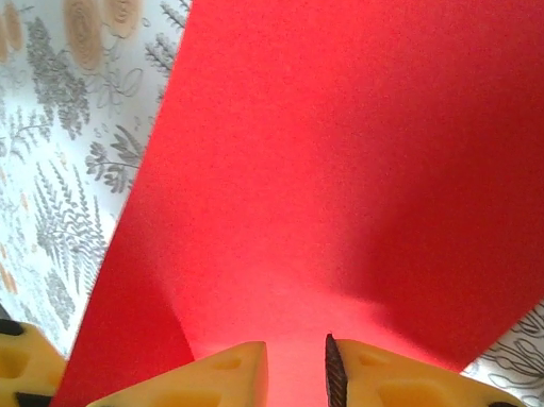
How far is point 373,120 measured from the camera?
3.69 inches

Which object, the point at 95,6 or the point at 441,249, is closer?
the point at 441,249

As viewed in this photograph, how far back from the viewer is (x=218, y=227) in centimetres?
13.8

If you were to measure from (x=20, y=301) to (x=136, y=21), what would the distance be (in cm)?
43.7

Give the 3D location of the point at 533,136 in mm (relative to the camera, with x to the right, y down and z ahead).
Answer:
(47, -12, 72)

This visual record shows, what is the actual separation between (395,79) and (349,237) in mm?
40

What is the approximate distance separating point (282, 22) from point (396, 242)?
6.1 cm

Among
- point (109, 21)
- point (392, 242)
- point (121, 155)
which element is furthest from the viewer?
point (121, 155)

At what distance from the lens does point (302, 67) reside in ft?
0.336

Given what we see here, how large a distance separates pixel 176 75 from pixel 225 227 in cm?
5.1

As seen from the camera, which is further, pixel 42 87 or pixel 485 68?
pixel 42 87

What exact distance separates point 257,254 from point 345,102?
5.5 cm

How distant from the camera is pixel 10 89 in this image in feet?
1.001

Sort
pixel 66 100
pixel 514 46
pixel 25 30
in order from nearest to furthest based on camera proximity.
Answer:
pixel 514 46 → pixel 66 100 → pixel 25 30

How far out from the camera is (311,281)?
11.7cm

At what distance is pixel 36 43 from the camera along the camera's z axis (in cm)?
24.3

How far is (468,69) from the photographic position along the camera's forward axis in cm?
7.6

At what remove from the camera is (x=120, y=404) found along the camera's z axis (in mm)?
65

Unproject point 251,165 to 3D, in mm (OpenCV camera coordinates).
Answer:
(-6, -11, 123)

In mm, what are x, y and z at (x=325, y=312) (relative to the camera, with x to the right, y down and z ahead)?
(15, 31, 116)

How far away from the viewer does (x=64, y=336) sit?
0.370 metres

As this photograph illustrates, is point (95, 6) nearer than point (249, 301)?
No
